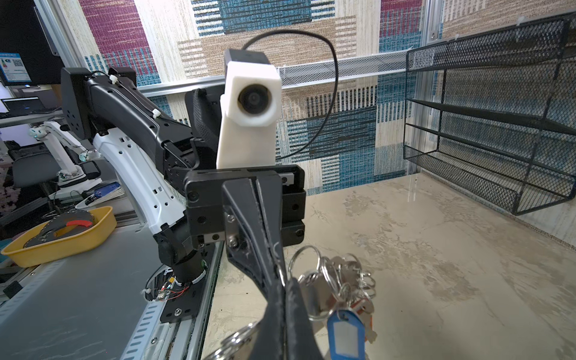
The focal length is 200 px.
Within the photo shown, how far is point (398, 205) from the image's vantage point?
1.957 ft

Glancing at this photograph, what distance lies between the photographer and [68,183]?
1.00m

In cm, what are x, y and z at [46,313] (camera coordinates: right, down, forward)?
(-52.0, 27.7, 44.3)

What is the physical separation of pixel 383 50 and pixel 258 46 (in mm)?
396

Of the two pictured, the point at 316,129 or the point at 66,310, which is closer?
the point at 66,310

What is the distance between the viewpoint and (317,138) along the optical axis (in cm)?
72.0

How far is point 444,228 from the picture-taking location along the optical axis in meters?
0.49

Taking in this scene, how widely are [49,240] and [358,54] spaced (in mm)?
1084

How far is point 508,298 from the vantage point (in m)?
0.33

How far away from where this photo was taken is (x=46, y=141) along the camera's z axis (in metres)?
0.94

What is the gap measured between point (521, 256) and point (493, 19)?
19.67 inches

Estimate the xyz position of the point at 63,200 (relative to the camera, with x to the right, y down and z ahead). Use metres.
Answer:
(-1.074, 0.103, 0.986)

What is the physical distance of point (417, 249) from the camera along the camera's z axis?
44.6cm

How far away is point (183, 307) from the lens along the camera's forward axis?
1.315 feet

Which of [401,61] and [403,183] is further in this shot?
[403,183]

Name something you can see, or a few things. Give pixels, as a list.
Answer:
- blue-tagged key (342, 333)

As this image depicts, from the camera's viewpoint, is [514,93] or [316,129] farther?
[316,129]

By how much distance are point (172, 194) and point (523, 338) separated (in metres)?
0.60
